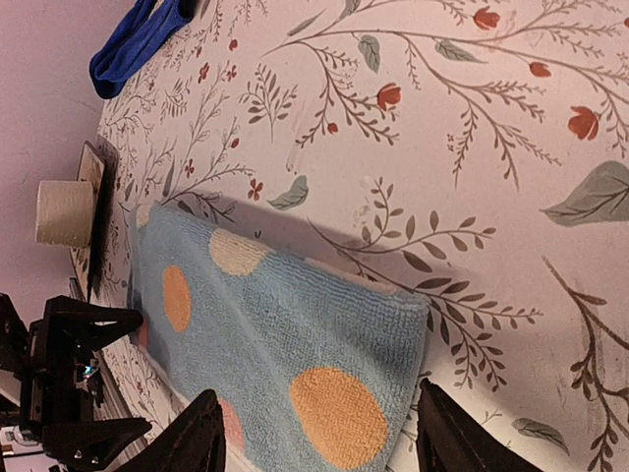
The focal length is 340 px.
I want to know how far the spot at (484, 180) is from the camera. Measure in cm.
10.4 centimeters.
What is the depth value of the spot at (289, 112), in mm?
167 millimeters, roughly.
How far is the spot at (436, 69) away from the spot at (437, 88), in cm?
I get 0.8 centimeters.
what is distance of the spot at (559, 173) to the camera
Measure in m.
Depth: 0.086 meters.
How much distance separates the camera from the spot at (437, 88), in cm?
Estimated at 11.5 centimeters.
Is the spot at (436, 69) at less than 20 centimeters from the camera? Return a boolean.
True
